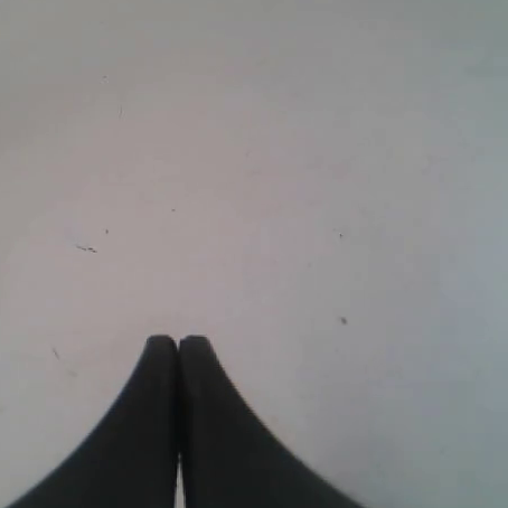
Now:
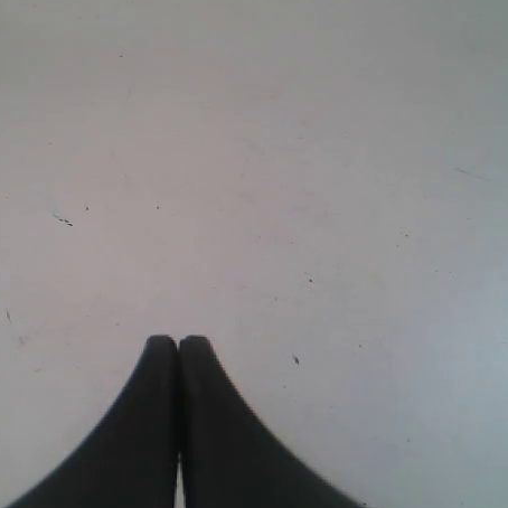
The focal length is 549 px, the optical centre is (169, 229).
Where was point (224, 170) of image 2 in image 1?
[229, 152]
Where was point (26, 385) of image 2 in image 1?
[85, 415]
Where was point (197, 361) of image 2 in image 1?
on the gripper
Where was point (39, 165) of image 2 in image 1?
[54, 203]
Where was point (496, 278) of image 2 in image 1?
out of view
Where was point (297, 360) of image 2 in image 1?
[342, 319]
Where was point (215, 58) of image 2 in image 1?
[197, 46]
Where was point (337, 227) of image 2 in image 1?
[355, 173]
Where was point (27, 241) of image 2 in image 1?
[57, 278]
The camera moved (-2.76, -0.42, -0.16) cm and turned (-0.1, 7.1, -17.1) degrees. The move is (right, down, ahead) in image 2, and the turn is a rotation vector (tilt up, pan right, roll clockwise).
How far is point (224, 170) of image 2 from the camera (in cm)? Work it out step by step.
In image 1: (229, 152)
Lens distortion: small
Corrected for the turn = (229, 152) rotated by (0.1, -7.1, 17.1) degrees = (182, 163)
Parallax in x = 182 − 224 = -42 px
Pixels from centre = 182 − 169 = 13 px
Depth = (focal length × move right − pixels from centre × move ahead) ÷ parallax = (549 × (-2.76) − 13 × (-0.16)) ÷ (-42) = (-1515.24 − (-2.08)) ÷ (-42) = -1513.16 ÷ (-42) = 36.0 cm
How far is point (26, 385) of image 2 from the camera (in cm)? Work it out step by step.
In image 1: (85, 415)
Lens distortion: small
Corrected for the turn = (85, 415) rotated by (0.1, -7.1, 17.1) degrees = (-39, 376)
Parallax in x = -39 − 26 = -65 px
Pixels from centre = -39 − 169 = -208 px
Depth = (focal length × move right − pixels from centre × move ahead) ÷ parallax = (549 × (-2.76) − (-208) × (-0.16)) ÷ (-65) = (-1515.24 − 33.28) ÷ (-65) = -1548.52 ÷ (-65) = 23.8 cm
